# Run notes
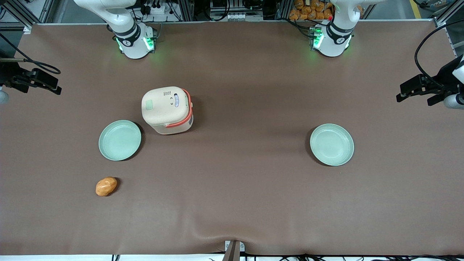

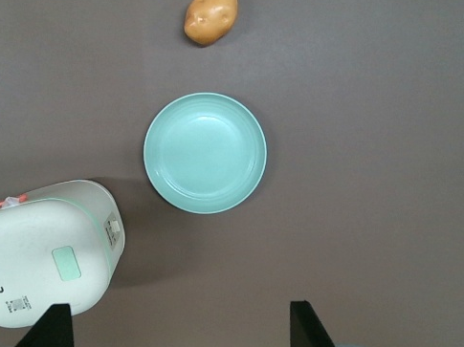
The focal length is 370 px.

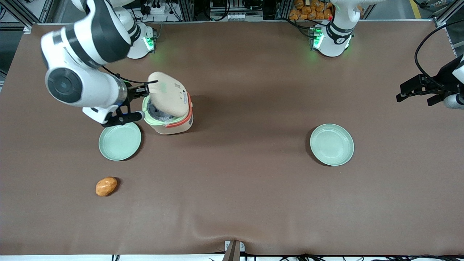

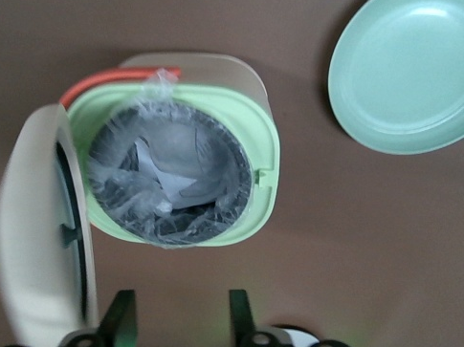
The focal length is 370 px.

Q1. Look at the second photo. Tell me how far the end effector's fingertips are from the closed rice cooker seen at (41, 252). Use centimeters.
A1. 36.7

